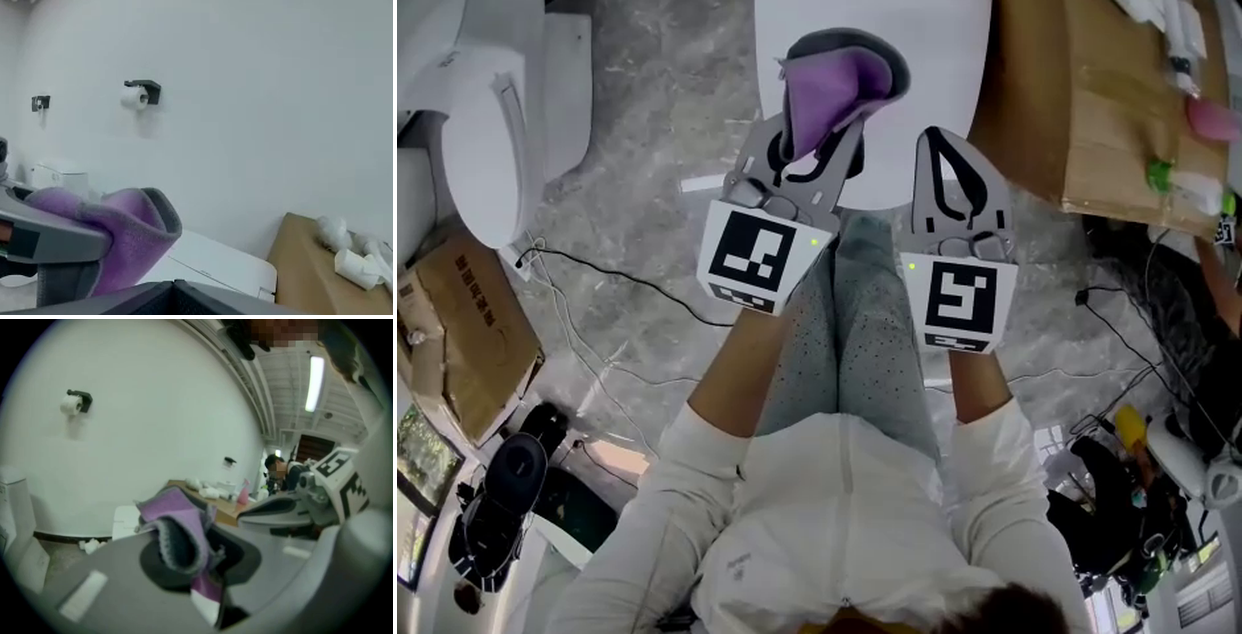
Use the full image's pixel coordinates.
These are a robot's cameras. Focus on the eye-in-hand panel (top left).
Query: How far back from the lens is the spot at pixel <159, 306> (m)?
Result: 0.073 metres
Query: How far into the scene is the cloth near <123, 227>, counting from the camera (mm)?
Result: 114 millimetres
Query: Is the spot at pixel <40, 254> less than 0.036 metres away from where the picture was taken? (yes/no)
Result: No
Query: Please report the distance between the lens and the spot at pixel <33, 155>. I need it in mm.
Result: 1351 millimetres
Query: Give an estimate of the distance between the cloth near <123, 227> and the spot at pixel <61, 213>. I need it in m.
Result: 0.051 metres
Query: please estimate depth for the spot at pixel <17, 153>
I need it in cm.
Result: 151.7 centimetres
